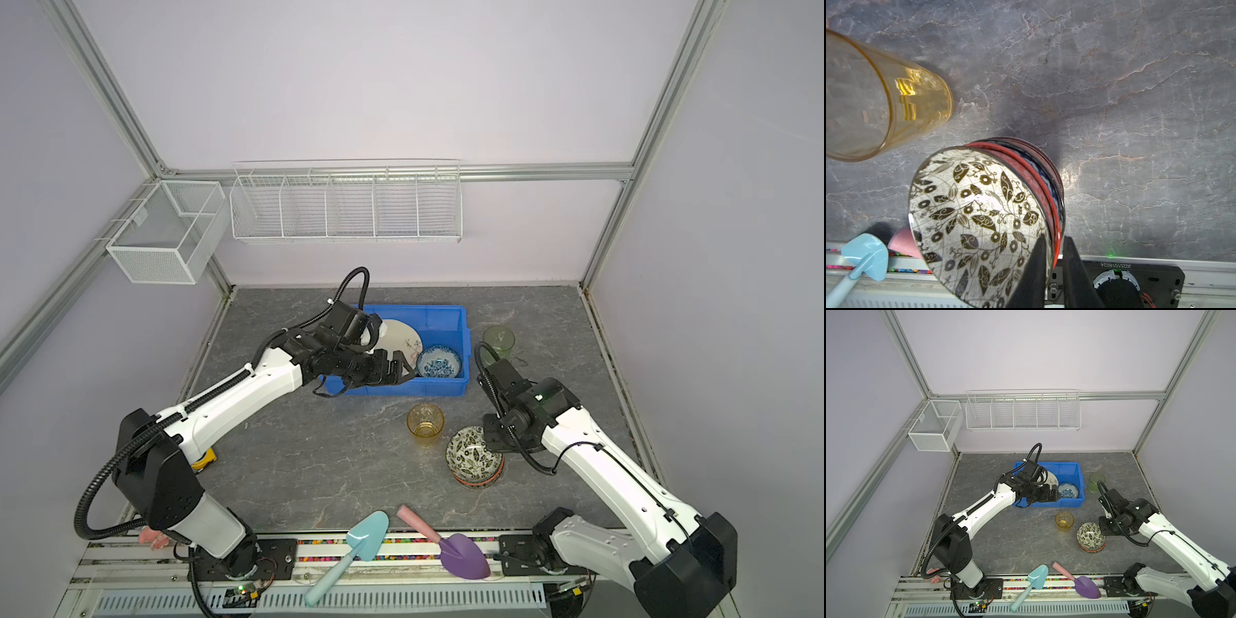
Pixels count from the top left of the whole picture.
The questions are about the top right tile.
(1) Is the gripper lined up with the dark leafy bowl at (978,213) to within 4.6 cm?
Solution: no
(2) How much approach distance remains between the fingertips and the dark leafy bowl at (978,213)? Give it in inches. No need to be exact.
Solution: 2 in
